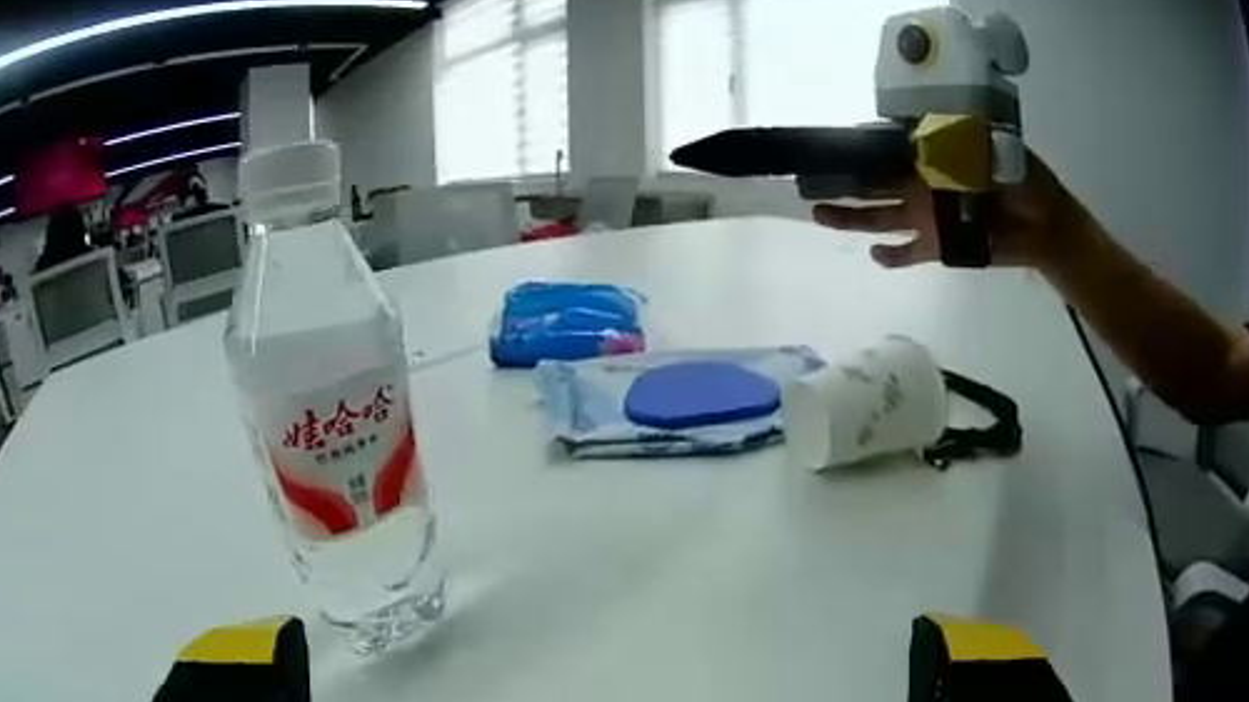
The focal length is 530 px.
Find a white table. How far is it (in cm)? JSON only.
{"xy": [683, 620], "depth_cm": 19.1}
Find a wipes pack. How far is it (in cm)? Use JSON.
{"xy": [670, 400], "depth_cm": 34.6}
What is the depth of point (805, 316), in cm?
59.9
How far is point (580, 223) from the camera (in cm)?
259.6
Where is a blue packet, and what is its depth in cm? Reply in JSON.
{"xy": [565, 321], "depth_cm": 45.1}
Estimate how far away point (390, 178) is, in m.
4.675
